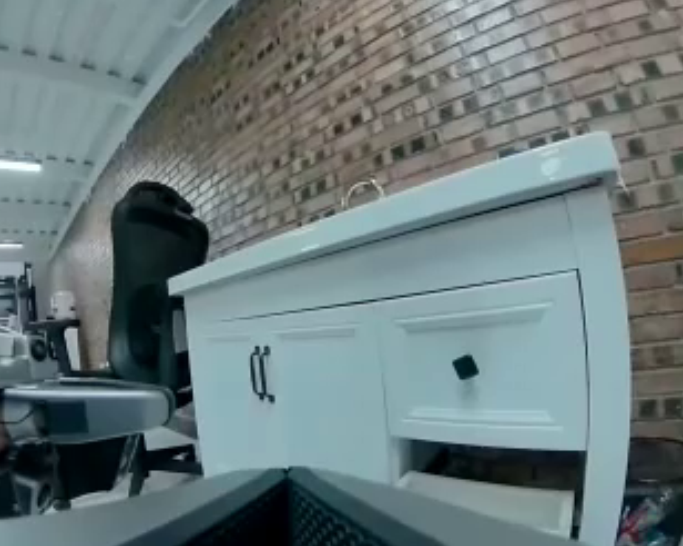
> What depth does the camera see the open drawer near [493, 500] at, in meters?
0.430 meters
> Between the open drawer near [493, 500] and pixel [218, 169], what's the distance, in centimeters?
170.3 centimeters
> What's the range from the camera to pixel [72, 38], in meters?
1.773 meters
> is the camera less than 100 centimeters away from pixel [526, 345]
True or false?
True
